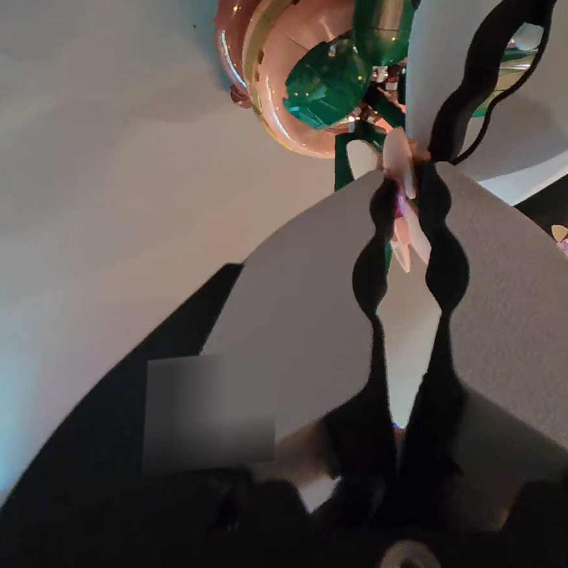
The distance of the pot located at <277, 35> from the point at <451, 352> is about 15.1 centimetres.
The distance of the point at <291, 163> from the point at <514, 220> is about 23.6 centimetres.
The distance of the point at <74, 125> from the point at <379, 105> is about 14.6 centimetres.
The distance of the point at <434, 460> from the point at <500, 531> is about 1.9 centimetres.
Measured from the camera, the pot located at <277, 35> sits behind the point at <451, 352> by 10.9 centimetres.
